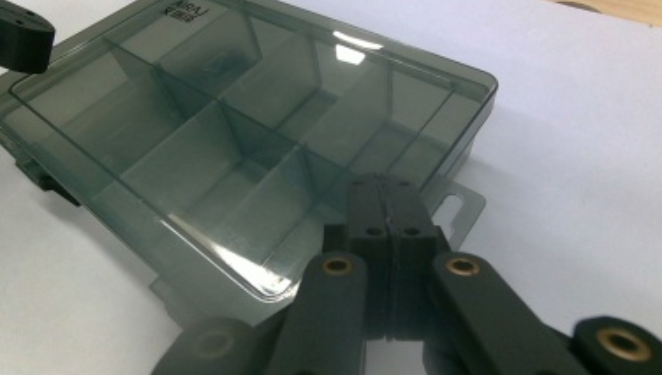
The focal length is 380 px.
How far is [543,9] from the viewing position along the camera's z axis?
9.72 inches

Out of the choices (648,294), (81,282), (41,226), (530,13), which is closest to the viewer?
(648,294)

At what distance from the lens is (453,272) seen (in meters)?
0.07

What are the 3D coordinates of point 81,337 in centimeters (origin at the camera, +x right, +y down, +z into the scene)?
(-10.2, 6.2, 16.2)

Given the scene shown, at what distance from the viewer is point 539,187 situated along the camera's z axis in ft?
0.57

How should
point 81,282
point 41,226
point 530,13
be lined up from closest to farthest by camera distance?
1. point 81,282
2. point 41,226
3. point 530,13

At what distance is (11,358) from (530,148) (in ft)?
0.81

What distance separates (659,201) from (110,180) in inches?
9.07

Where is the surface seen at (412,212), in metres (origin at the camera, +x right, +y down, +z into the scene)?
(0.018, 0.005, 0.081)

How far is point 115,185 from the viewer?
0.15 m

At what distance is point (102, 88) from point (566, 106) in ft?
0.78

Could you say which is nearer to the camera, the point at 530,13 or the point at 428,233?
the point at 428,233

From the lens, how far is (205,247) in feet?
0.42

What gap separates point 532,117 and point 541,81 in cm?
2.9

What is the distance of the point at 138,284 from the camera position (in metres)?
0.17

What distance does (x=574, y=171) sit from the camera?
0.18 metres

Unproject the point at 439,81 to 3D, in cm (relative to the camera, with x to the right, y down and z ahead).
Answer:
(4.6, -4.5, 15.9)

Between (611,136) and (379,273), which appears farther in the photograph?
(611,136)

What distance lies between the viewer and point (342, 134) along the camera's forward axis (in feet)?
0.49

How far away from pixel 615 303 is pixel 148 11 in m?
0.27

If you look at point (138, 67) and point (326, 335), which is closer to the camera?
point (326, 335)

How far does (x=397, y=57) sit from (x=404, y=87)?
1.8cm

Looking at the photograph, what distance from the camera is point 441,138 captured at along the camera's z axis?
133 mm
